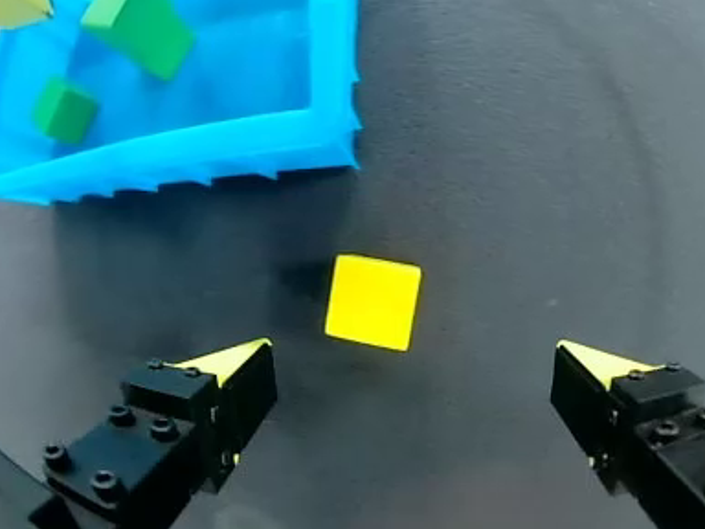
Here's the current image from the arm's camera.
Determine whether the table @ <577, 32> or pixel <267, 129> is closer to the camera.
(a) the table @ <577, 32>
(b) pixel <267, 129>
(b)
From the viewpoint of this shot, is pixel <386, 0> under 34 centimetres away?
(a) No
(b) Yes
(b)
distance from camera to pixel <171, 48>?
(a) 23.8 centimetres
(b) 16.0 centimetres
(b)
In three-dimensional space, how far apart are the table @ <577, 32> and pixel <386, 0>?
(a) 7.2 centimetres
(b) 3.7 centimetres
(c) 5.2 centimetres
(d) 10.1 centimetres
(d)
